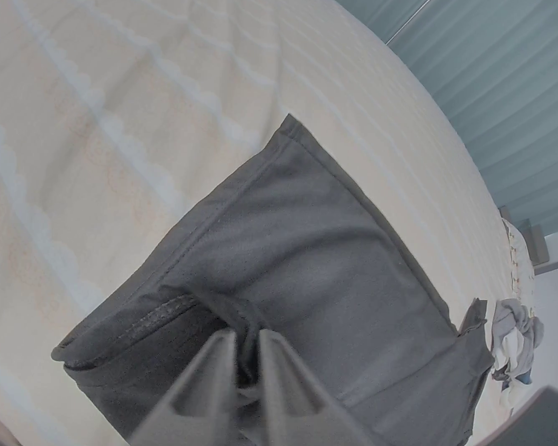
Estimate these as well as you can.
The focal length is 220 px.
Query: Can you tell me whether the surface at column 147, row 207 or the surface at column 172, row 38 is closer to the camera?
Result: The surface at column 147, row 207
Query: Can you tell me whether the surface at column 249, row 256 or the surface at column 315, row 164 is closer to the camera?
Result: The surface at column 249, row 256
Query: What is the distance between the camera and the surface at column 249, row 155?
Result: 165 mm
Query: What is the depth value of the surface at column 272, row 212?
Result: 152 mm
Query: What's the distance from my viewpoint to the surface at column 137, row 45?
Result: 143 mm
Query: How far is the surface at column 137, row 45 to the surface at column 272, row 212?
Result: 208 mm
